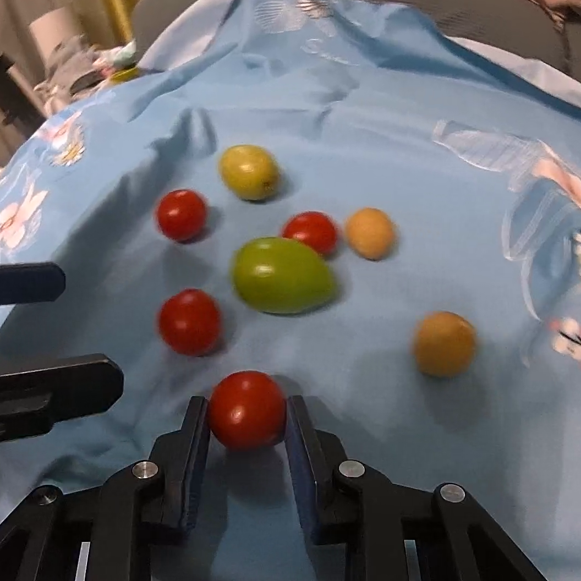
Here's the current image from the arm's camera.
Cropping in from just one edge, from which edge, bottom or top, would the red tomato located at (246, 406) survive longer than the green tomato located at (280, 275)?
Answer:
Top
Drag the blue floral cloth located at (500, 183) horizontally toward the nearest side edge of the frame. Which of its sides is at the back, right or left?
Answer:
Left
